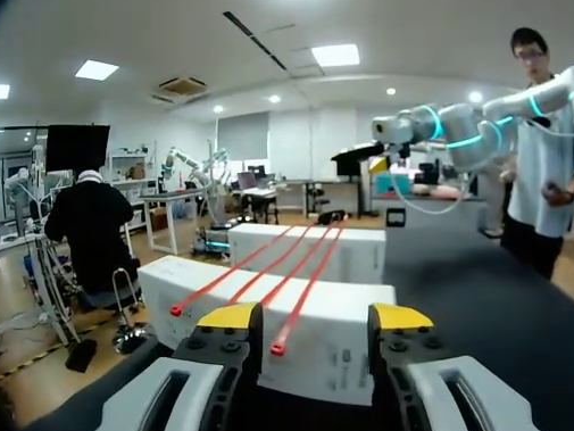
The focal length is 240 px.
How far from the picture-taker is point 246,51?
2654mm

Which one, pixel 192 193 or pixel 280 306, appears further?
pixel 192 193

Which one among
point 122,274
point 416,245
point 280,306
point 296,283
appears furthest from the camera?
point 122,274

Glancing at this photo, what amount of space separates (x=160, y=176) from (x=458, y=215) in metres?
5.165

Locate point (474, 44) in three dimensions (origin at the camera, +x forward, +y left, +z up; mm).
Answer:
(1736, -2277, 2149)

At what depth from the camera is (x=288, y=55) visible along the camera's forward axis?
9.245ft

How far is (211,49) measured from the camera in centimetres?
247.8

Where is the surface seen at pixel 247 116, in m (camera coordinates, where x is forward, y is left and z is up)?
(5.648, 1.052, 2.452)

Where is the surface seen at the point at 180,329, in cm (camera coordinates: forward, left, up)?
(23.1, 12.3, -12.8)

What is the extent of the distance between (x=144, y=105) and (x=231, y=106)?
6.544 feet

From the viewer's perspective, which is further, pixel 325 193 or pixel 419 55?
pixel 325 193

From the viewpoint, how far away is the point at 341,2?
159.0 cm

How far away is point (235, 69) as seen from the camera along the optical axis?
3.201 m

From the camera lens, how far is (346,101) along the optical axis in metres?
4.731

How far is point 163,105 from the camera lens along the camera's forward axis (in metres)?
4.263

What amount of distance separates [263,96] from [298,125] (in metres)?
1.228

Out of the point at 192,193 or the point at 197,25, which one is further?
the point at 192,193

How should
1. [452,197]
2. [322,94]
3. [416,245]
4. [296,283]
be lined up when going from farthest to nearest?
[322,94] → [452,197] → [416,245] → [296,283]

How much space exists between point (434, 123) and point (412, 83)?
12.842 feet

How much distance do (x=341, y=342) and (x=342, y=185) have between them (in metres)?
4.746

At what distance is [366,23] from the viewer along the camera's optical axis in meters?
1.906

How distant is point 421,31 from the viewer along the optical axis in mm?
1839

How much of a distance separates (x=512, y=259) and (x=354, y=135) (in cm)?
490.7
